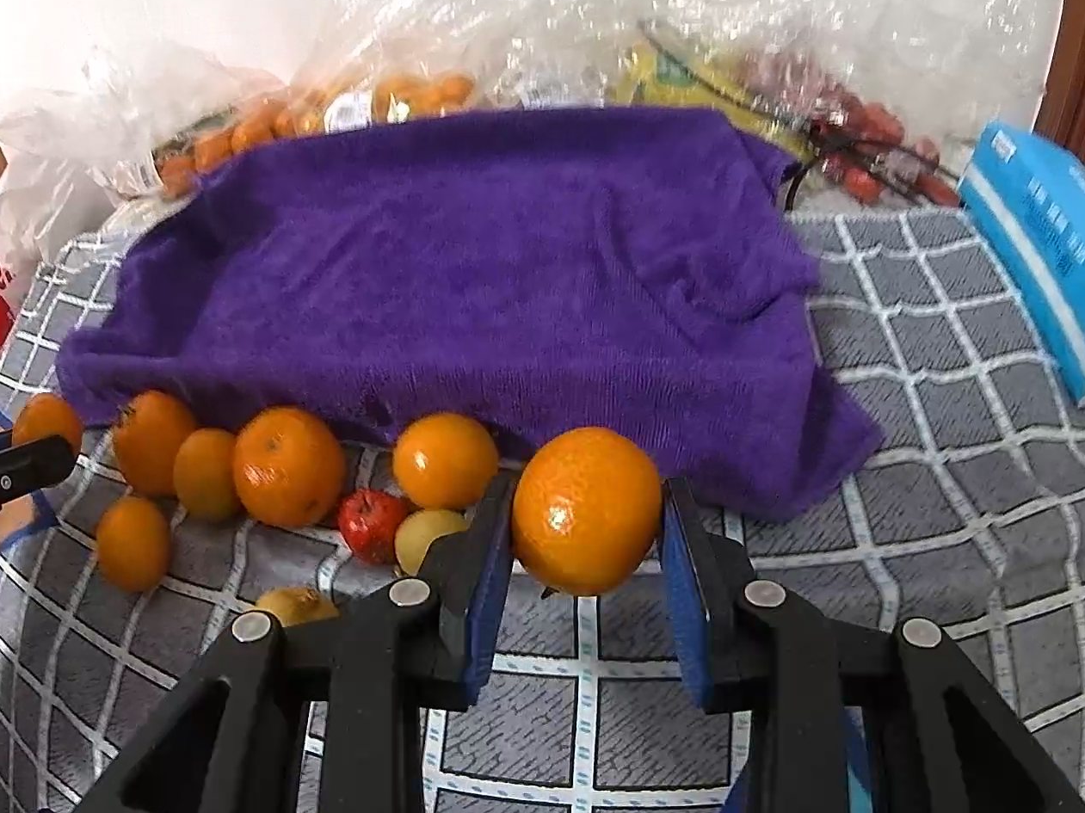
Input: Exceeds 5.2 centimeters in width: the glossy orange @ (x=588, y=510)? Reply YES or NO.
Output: NO
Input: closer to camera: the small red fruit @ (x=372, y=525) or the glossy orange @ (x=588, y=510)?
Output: the glossy orange
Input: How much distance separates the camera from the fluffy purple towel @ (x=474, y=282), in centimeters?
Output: 24 centimeters
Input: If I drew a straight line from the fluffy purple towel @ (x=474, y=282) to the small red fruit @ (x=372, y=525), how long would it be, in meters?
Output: 0.13 meters
